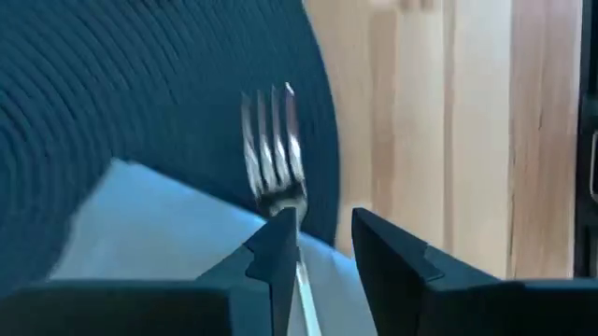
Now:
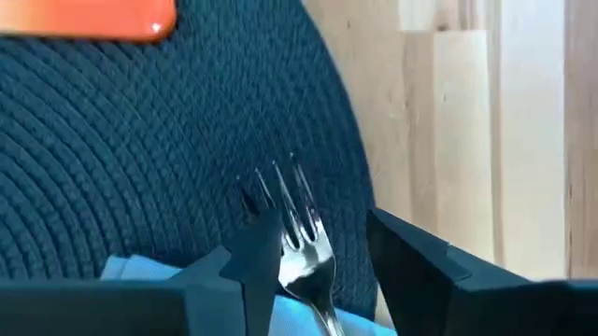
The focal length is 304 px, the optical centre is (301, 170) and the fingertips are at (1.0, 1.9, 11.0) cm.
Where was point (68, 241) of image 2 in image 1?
[71, 146]
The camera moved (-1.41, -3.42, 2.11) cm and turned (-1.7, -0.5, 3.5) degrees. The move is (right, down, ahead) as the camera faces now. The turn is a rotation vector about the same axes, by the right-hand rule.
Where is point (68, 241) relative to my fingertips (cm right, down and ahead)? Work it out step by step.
Match in image 1: (71, 146)
Lens distortion: small
Without the rotation = (71, 146) rotated by (1.7, 0.5, -3.5) degrees = (73, 151)
Parallax in y = 151 - 241 = -90 px
Pixels from centre = 151 - 170 = -19 px
Depth = (focal length * move down - pixels from centre * move ahead) / parallax = (304 * (-3.42) - (-19) * 2.11) / (-90) = (-1039.68 - (-40.09)) / (-90) = -999.59 / (-90) = 11.1 cm
Right of the camera = (x - centre x) * depth / focal length = (68 - 301) * 11.1 / 304 = -8.5 cm
Down from the camera = (y - centre y) * depth / focal length = (241 - 170) * 11.1 / 304 = 2.6 cm
From the fingertips = (right, down, depth) - fingertips = (-8.5, 2.6, 11.1) - (1.0, 1.9, 11.0) = (-9.5, 0.7, 0.1) cm
If I closed now, would that point be between the fingertips? no
